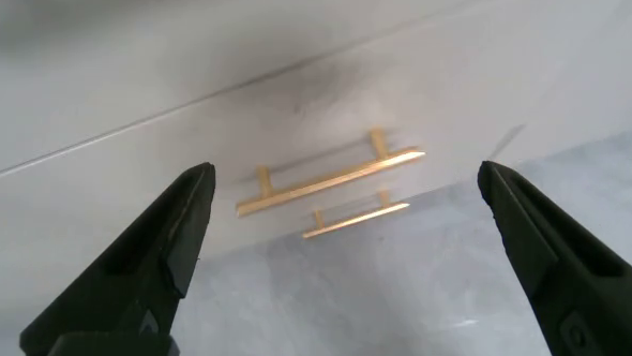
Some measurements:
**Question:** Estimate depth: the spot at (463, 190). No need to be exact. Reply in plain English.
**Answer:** Relative to the camera, the spot at (463, 190) sits at a depth of 67 cm.

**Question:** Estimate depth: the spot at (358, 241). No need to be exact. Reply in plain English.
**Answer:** Relative to the camera, the spot at (358, 241) sits at a depth of 70 cm.

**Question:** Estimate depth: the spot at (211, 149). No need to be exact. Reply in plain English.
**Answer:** Relative to the camera, the spot at (211, 149) sits at a depth of 24 cm.

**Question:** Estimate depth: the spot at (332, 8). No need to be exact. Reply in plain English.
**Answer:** Relative to the camera, the spot at (332, 8) sits at a depth of 16 cm.

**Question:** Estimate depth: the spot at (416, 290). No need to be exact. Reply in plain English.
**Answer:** Relative to the camera, the spot at (416, 290) sits at a depth of 67 cm.

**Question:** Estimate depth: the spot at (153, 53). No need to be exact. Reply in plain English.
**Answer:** Relative to the camera, the spot at (153, 53) sits at a depth of 15 cm.

